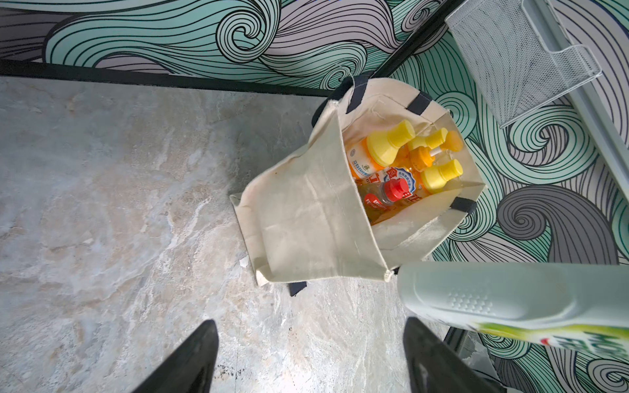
How much reach is still needed along the approach axis to get level with the bag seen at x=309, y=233?
Options: 23.1 centimeters | 37.9 centimeters | 14.0 centimeters | 8.5 centimeters
14.0 centimeters
Within 4 centimeters, is the end effector aimed at the bag?
Options: Yes | No
No
Do we move right or left to line up with the yellow bottle seen at x=372, y=154?
Options: right | left
right
If I'm looking through this camera, how far away is the yellow bottle seen at x=372, y=154?
Options: 16.1 centimeters | 23.1 centimeters | 33.2 centimeters
33.2 centimeters
